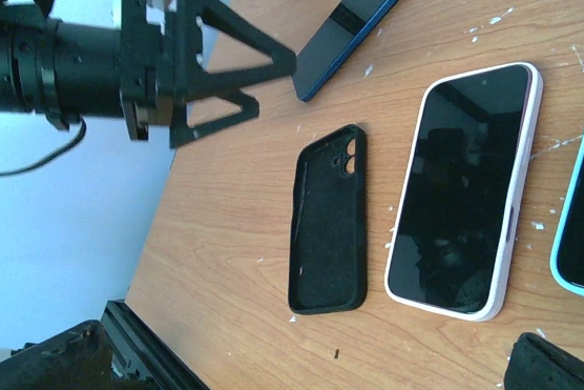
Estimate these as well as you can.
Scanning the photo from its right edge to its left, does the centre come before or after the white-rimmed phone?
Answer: after
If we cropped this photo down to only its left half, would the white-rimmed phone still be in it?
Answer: no
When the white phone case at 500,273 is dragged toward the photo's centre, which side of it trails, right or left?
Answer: right
